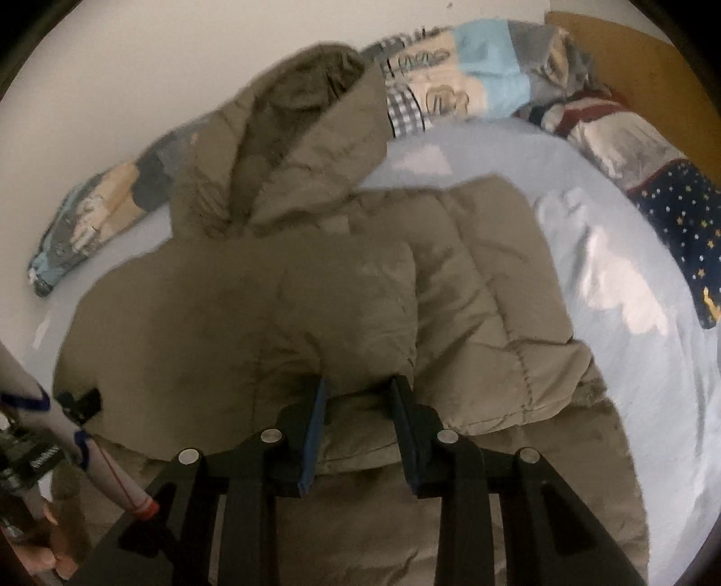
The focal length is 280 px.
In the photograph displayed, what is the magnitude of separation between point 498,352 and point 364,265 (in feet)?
0.272

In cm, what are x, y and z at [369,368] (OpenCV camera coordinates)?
(0.6, 2.5, 12.0)

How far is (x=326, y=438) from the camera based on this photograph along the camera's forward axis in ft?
0.370

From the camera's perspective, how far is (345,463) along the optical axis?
0.110 metres

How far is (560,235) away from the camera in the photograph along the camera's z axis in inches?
8.68

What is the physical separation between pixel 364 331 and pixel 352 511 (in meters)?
0.088

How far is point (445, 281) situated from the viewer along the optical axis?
150 mm

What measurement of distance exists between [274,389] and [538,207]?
320 millimetres

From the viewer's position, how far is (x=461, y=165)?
341 mm

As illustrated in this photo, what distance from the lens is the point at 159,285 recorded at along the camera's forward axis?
14.2 centimetres

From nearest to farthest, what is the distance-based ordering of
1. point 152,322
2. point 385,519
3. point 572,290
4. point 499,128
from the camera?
point 385,519, point 152,322, point 572,290, point 499,128

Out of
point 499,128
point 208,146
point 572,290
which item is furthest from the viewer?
point 499,128

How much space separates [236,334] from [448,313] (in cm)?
11.0

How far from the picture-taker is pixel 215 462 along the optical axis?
0.064 meters

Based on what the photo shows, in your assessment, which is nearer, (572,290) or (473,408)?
(473,408)

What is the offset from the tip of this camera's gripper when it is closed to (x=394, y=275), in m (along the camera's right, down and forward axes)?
(0.020, -0.055, 0.015)

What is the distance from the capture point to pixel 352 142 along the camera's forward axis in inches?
9.47

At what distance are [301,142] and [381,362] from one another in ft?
0.785

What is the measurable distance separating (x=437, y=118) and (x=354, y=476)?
52.1cm

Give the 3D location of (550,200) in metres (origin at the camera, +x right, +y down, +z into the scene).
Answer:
(0.238, -0.135, 0.255)

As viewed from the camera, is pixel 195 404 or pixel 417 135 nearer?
pixel 195 404

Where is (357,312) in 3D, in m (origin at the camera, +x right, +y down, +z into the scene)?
(0.001, 0.000, 0.130)

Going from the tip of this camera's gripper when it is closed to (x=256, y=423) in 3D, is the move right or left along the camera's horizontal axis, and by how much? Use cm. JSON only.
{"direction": "left", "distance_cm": 4.5}

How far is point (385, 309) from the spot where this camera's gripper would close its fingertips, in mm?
40

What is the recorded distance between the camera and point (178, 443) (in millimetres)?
103

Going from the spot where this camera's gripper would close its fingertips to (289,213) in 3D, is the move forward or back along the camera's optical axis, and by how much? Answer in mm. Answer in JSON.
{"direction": "forward", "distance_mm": 128}

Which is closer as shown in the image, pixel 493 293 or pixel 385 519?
pixel 385 519
